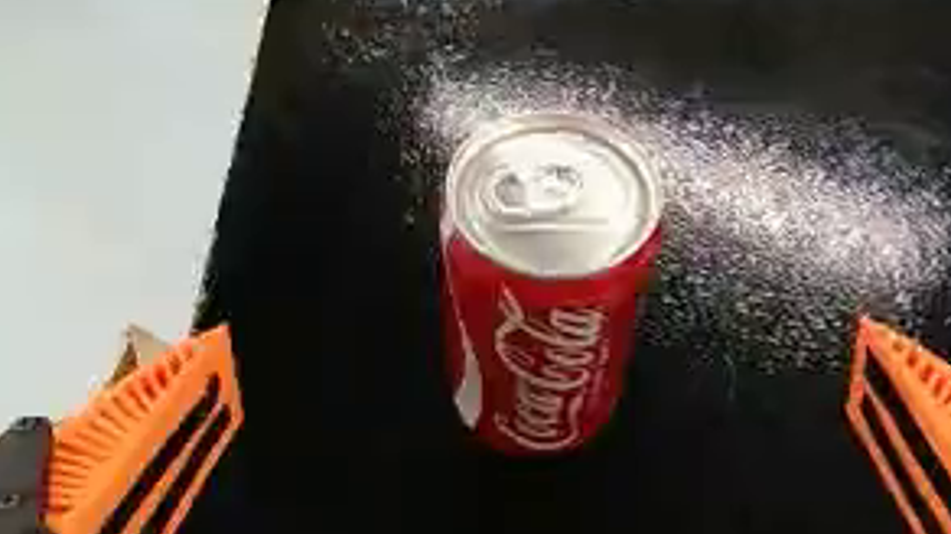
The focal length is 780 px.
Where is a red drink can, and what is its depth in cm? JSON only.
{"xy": [552, 223], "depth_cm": 19.6}
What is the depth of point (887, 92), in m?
0.391
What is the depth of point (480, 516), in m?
0.242
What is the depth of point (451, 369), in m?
0.254
